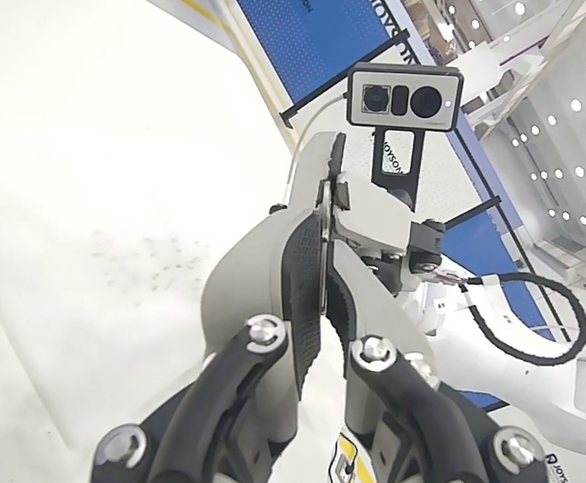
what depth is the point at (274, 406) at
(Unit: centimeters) 9.4 centimeters
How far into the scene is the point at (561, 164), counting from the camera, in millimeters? 6607 millimeters
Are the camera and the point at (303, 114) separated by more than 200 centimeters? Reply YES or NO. YES
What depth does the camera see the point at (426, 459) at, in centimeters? 6.7 centimeters
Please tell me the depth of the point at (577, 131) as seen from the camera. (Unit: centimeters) 615.6 centimeters
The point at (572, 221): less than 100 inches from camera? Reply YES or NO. NO
